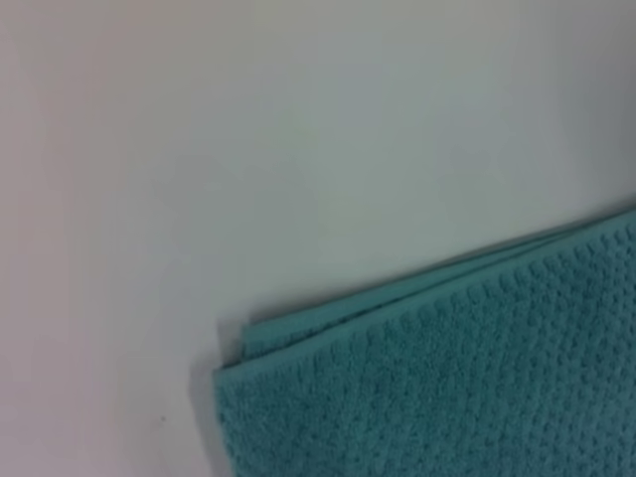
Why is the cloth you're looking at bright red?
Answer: It's actually teal, not red.
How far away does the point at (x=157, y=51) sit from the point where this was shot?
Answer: 21.8 centimetres
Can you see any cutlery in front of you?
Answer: No, I don't see any cutlery.
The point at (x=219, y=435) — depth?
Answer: 21.9 centimetres
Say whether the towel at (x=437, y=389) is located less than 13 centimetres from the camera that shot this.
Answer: no
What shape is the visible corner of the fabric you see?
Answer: It is roughly a right-angled corner with fairly straight edges.
